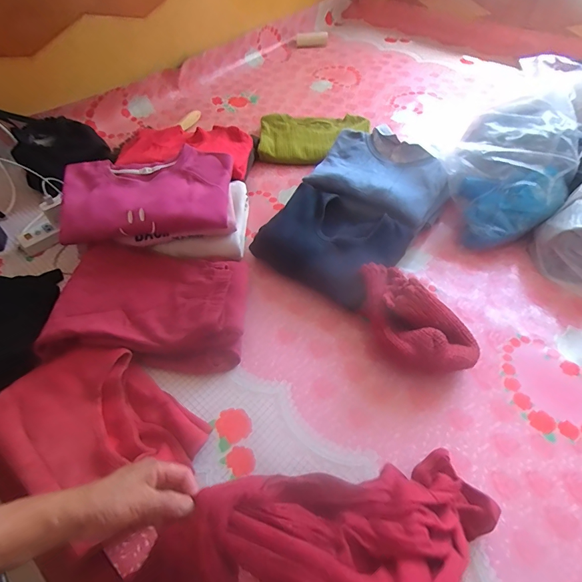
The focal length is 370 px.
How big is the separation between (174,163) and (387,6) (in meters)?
1.458

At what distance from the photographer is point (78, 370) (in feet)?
1.985

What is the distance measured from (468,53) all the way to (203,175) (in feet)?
4.477

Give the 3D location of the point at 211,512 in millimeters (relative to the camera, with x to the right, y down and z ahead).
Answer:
(-86, 238, 399)

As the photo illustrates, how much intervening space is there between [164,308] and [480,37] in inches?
65.10

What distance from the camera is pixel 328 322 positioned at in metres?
0.721

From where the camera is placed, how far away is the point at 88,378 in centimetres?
60.5

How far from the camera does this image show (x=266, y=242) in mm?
816

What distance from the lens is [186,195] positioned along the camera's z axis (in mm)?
747

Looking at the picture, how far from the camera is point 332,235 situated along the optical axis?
31.06 inches

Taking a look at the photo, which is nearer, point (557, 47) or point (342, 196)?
point (342, 196)

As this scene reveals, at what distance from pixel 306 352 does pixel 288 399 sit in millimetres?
95

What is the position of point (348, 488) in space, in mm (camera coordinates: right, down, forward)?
(73, 249, 469)

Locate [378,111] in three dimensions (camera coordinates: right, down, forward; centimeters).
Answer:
(29.3, -60.2, 124.7)

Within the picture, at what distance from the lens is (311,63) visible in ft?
4.778

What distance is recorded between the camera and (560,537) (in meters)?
0.497

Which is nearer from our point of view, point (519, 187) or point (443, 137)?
point (519, 187)

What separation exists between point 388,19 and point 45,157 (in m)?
1.531

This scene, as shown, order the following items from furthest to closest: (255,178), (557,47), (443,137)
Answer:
(557,47)
(443,137)
(255,178)

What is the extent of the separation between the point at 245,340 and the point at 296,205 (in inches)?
12.80

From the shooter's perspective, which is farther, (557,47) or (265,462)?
(557,47)

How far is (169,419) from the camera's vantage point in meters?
0.580

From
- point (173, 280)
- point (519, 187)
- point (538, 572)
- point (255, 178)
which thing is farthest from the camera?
point (255, 178)
